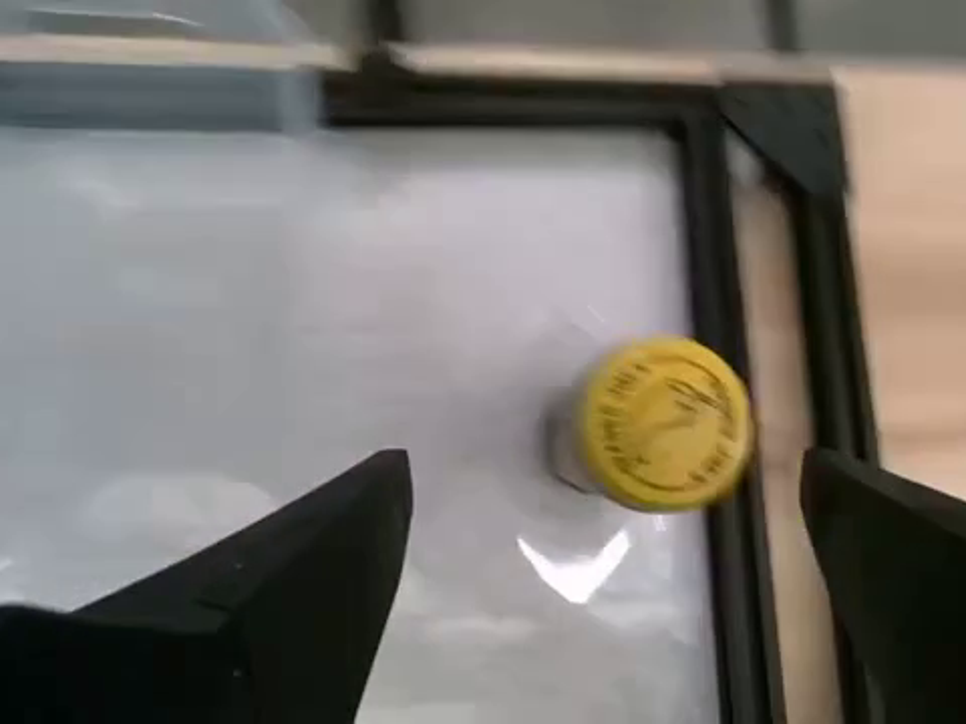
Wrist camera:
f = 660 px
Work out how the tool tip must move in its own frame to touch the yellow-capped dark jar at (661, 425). Right: 1.9 cm, down: 2.1 cm, forward: 6.3 cm.
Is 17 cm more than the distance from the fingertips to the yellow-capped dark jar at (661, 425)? Yes.
